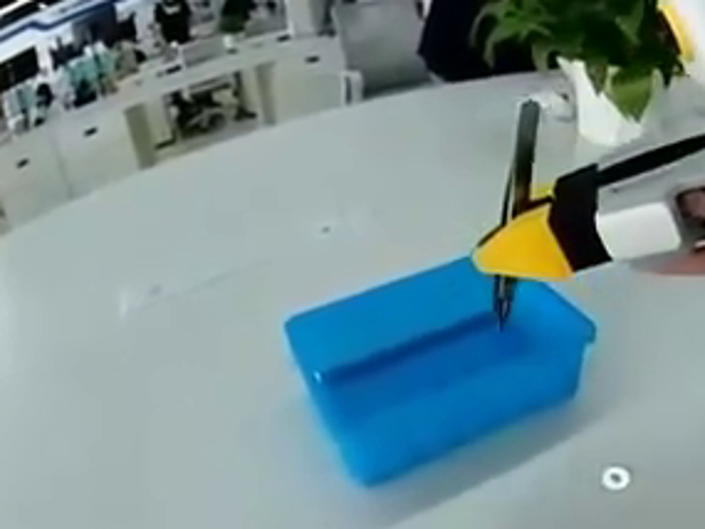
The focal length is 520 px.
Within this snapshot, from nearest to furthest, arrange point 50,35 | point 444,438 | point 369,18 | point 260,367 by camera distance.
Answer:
point 444,438, point 260,367, point 369,18, point 50,35

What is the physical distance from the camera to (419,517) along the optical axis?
260 mm

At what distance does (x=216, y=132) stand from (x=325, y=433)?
151.25 inches

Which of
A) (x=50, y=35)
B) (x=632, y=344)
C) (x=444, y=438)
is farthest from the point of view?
(x=50, y=35)

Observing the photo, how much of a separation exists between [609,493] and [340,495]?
0.156 metres

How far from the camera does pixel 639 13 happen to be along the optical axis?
49.7 cm

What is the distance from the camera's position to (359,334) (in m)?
0.369

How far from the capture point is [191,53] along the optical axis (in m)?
3.670

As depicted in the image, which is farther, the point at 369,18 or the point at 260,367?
the point at 369,18

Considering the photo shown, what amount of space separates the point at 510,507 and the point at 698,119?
222mm

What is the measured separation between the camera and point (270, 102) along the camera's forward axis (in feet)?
8.422

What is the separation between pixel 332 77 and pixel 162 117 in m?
2.013

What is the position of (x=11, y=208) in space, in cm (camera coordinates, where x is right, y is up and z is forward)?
(-169.7, 32.3, 217.8)

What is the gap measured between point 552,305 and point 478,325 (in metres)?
0.077

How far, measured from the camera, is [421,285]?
0.372m

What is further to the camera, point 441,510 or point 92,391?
point 92,391

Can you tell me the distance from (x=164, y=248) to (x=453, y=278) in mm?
412

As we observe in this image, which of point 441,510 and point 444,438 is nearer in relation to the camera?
point 441,510

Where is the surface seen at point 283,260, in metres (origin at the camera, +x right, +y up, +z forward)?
(-0.072, 0.004, 0.543)

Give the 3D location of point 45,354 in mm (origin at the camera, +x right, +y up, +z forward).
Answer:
(-335, -84, 489)

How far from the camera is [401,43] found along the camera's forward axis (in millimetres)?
2353

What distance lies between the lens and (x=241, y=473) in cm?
31.2

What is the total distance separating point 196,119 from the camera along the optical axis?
411.6cm
